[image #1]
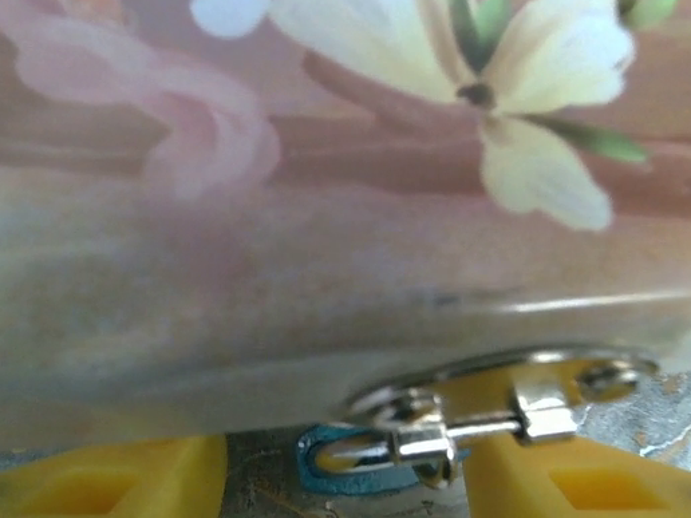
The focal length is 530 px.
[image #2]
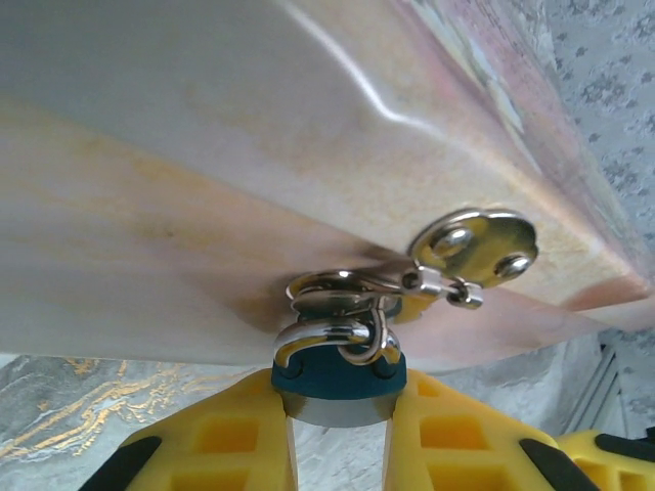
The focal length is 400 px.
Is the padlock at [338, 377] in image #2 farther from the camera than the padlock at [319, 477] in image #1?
No
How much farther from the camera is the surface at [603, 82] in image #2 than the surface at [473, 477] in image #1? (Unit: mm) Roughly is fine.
440 millimetres
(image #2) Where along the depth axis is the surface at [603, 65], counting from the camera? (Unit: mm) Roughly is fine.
Around 523 millimetres
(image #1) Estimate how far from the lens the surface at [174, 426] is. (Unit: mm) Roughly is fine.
Around 61 millimetres
